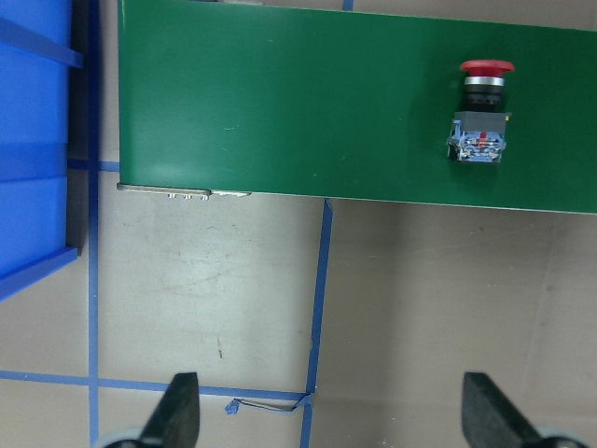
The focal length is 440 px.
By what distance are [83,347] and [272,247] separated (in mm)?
243

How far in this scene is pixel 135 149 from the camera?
37.2 centimetres

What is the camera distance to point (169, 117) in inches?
14.53

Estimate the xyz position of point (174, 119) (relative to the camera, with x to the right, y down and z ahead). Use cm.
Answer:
(-11.1, -8.8, 37.0)

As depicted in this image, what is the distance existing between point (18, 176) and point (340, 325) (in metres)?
0.338

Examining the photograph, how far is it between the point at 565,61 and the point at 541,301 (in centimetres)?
25.2

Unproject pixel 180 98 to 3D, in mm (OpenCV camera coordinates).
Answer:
(-106, -106, 367)

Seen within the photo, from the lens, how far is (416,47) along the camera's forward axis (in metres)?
0.367

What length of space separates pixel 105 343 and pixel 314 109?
1.135 feet

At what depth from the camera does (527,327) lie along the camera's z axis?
19.08 inches

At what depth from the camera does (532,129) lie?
0.381 m

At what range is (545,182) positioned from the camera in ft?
1.273

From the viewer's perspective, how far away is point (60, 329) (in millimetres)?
481

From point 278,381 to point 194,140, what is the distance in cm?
28.7

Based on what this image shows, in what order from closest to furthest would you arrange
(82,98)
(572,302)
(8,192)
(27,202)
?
(8,192) < (27,202) < (82,98) < (572,302)

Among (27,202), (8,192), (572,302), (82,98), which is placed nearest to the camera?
(8,192)

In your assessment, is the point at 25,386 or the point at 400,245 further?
the point at 25,386

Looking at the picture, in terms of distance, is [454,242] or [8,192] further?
[454,242]

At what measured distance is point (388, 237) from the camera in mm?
460

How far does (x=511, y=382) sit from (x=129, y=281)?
0.445 m

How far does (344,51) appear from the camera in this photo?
1.202ft

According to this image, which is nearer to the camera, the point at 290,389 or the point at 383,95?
the point at 383,95

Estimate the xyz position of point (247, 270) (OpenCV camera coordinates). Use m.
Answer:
(-0.063, 0.049, 0.468)
